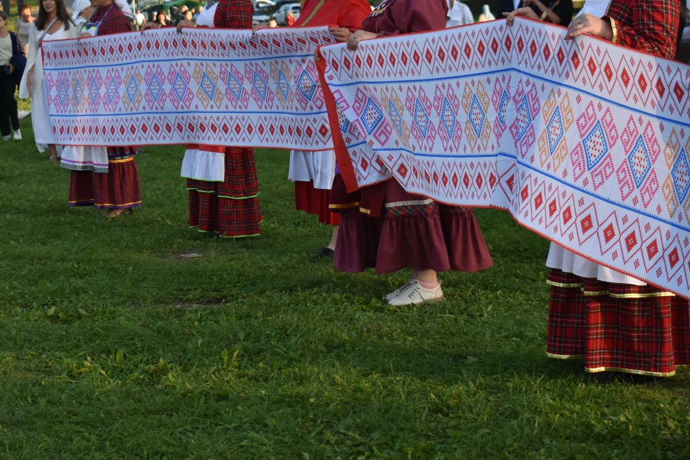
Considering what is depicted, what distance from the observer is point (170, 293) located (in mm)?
7119

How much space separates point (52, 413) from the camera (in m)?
4.87

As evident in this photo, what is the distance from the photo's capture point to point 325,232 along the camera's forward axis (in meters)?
8.99

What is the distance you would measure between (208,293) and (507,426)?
2.95 meters

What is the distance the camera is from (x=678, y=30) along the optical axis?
476 cm

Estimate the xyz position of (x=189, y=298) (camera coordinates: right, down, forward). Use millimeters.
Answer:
(-961, 424, 6996)

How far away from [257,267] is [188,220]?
2003mm

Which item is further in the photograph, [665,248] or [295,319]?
[295,319]

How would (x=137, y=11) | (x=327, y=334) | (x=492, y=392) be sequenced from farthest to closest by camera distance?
(x=137, y=11)
(x=327, y=334)
(x=492, y=392)

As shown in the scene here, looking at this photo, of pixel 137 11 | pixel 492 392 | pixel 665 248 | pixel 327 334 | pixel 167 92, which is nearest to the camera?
pixel 665 248

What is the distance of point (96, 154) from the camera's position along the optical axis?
377 inches

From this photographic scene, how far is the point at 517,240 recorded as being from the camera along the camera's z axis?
8.59 meters

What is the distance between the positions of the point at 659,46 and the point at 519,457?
1.76 metres

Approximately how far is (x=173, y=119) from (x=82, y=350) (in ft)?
10.4

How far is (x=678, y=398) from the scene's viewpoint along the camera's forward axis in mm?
4885

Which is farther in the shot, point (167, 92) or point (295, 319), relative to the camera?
point (167, 92)

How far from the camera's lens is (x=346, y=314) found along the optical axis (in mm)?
6430

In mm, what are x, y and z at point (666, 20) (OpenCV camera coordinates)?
(1337, -868, 4635)

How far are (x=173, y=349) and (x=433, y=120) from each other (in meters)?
1.82

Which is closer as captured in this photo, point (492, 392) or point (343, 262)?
point (492, 392)

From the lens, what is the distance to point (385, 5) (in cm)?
659

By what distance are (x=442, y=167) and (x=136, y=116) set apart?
3.72 metres

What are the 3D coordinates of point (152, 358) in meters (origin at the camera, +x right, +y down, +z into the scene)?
(-0.97, 0.64, 5.68)
